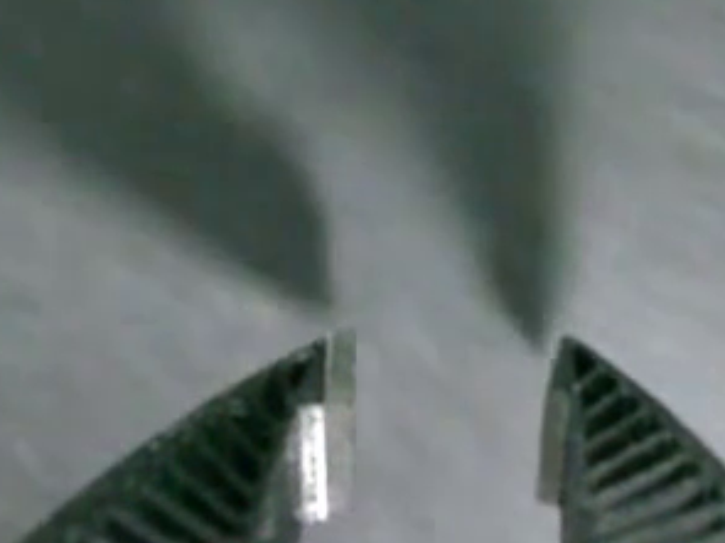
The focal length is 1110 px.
Prompt: camera to point 704,288 distance pls
Response: approx. 4.9 inches

Prompt: Distance between point 519,298 and point 129,116 please
Response: approx. 1.8 inches

Prompt: Measure how far point 588,396 and point 409,178 are from each other.
Response: approx. 1.2 inches

Prompt: If I'm looking through this camera, how far away is point 605,382?
Response: approx. 4.5 inches

Prompt: So how far away from us is point 519,298 in this picture?
Response: approx. 4.9 inches

Prompt: Point 704,288 is how far from point 605,382?
Response: approx. 0.7 inches

